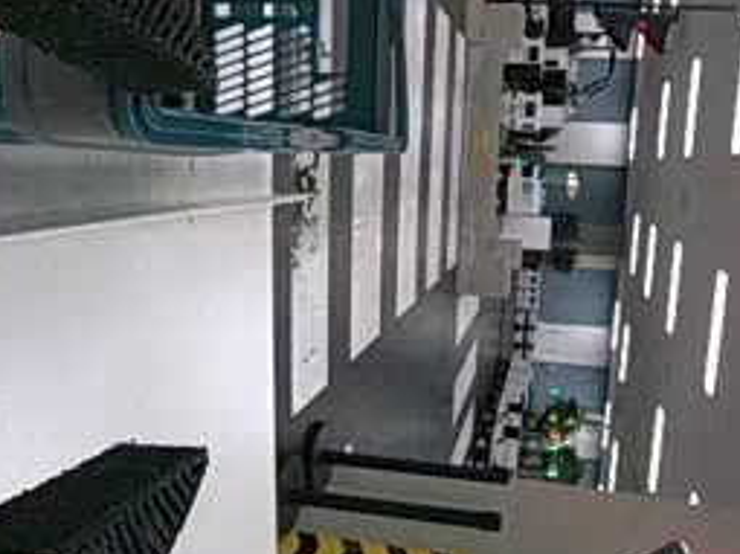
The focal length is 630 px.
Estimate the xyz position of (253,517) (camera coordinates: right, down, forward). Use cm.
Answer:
(-11.4, 24.1, 64.8)

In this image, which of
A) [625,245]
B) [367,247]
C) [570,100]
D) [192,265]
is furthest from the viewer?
[625,245]

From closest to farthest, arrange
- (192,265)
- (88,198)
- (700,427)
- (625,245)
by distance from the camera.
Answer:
1. (88,198)
2. (192,265)
3. (700,427)
4. (625,245)

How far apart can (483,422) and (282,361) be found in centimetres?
784.1

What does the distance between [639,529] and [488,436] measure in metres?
6.844

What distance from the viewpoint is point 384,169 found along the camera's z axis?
371.2 centimetres

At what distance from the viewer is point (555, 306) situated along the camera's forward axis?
42.586 ft

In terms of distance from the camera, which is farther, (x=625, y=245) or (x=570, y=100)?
(x=625, y=245)

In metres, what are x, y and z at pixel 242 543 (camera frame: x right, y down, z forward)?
(-0.121, 0.258, 0.628)

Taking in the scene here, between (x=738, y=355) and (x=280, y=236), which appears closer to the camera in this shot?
(x=280, y=236)

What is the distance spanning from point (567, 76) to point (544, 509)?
7754 millimetres

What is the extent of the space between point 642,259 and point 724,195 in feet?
16.992

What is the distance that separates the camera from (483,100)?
22.632 feet

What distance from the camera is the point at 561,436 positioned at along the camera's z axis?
10.152 meters

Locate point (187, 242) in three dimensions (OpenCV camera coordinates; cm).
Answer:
(-13.9, -2.7, 50.2)

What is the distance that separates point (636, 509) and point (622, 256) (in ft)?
33.798

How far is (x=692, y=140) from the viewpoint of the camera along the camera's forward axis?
7.593 m

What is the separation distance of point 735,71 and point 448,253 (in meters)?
3.439

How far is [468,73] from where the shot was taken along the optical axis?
6.320 m

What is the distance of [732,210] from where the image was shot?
564.8cm

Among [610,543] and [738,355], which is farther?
[738,355]

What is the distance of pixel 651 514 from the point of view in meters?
2.747

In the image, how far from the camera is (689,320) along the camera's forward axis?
7.025m
